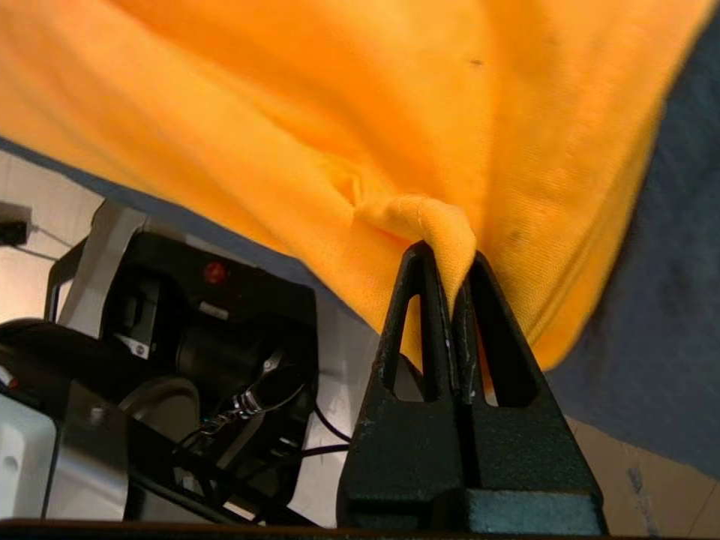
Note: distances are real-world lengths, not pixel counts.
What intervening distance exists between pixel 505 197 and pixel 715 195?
6.7 cm

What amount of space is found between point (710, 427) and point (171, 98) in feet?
0.792

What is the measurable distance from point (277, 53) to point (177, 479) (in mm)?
256

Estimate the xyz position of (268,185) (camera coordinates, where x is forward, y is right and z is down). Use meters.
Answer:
(0.167, -0.030, -0.029)

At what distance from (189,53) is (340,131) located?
0.071 metres

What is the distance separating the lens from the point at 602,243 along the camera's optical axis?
15.3 centimetres

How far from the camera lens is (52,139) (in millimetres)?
247

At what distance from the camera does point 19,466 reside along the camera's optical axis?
316 millimetres

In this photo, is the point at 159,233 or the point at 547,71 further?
the point at 159,233

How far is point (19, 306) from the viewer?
1.193m

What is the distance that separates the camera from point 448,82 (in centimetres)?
15.1

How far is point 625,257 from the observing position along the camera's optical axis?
0.526 ft

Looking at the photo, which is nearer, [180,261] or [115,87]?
[115,87]

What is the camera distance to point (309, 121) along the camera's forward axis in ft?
0.587

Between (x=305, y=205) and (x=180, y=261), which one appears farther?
(x=180, y=261)

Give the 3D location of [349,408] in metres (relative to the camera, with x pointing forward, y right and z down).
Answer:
(0.593, -0.011, 0.168)

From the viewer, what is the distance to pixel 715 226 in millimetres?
144

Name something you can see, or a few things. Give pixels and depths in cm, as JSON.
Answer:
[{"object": "garment", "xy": [382, 112], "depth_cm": 15.8}]
